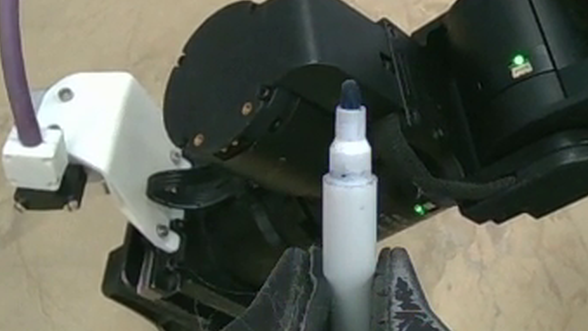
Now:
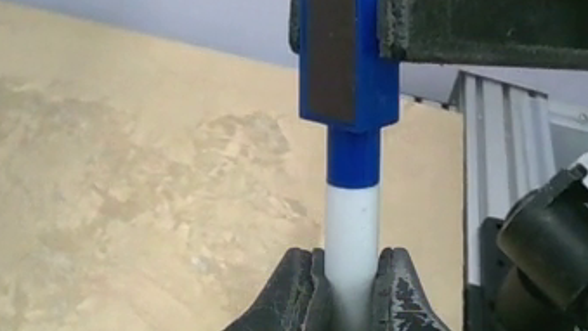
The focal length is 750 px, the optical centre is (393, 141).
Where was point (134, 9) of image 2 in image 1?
out of view
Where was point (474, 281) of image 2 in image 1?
out of view
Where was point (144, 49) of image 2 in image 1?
out of view
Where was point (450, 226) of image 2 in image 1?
out of view
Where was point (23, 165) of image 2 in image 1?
out of view
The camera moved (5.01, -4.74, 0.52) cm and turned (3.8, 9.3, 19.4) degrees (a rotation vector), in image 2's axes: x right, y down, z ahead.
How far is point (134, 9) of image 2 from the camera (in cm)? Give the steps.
In image 1: out of view, so can't triangulate
Estimated depth ≈ 75.4 cm
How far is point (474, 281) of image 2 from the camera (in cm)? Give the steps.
In image 1: out of view, so can't triangulate
Estimated depth ≈ 60.4 cm
